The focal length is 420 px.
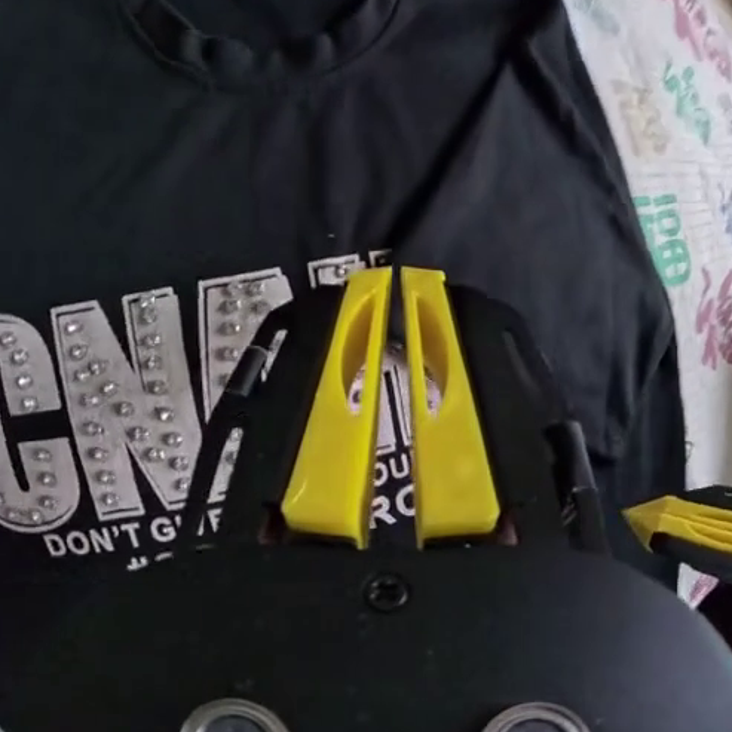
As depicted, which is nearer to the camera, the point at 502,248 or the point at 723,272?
the point at 502,248

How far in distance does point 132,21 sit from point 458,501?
0.278 meters

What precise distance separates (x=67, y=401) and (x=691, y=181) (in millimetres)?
570

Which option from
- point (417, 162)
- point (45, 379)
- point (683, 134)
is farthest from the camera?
point (683, 134)

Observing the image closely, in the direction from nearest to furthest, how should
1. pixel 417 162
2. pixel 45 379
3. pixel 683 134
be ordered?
pixel 45 379 → pixel 417 162 → pixel 683 134

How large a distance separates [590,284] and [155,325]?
0.915 ft

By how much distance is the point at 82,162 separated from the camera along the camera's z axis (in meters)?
0.171

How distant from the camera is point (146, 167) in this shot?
7.15 inches

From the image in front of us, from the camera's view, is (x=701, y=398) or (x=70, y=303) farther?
(x=701, y=398)

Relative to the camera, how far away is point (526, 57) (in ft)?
0.773

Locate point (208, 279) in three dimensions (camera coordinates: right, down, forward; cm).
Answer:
(-7.9, -4.0, 19.8)

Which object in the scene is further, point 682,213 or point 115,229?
point 682,213

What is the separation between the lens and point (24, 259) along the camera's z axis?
168 millimetres

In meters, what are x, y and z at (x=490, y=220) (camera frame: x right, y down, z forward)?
(0.078, -0.088, 0.240)

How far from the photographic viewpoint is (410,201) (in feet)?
0.739

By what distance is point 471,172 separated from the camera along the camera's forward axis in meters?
0.233

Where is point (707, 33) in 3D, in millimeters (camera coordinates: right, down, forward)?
(534, -477, 359)

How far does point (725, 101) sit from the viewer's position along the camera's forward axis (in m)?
0.367

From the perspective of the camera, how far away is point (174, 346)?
0.644 feet

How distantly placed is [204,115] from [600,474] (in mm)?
361

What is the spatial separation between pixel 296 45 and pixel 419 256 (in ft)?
0.482

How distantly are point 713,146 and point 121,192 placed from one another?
0.613 meters

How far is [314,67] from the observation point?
7.81 inches
